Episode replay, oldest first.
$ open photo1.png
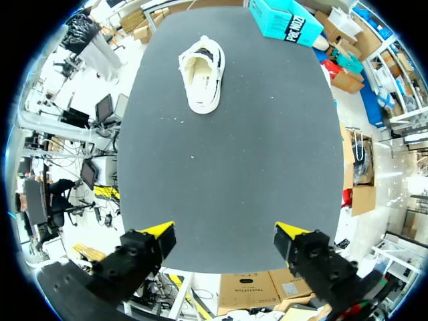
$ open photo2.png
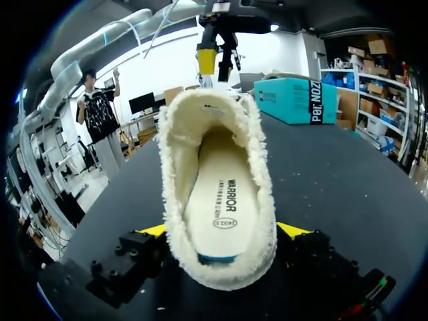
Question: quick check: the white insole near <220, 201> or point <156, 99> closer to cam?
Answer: The white insole near <220, 201>.

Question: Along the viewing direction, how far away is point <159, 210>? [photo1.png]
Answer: 33.1 cm.

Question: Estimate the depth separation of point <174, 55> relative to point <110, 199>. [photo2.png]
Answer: 215.0 cm.

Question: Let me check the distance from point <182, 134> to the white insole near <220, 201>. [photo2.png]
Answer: 7.0 cm.

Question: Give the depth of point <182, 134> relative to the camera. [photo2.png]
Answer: 12.5 cm.

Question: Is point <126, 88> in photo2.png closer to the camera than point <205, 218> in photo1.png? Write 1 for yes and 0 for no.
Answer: 0

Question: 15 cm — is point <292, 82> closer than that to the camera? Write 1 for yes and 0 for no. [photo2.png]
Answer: 0

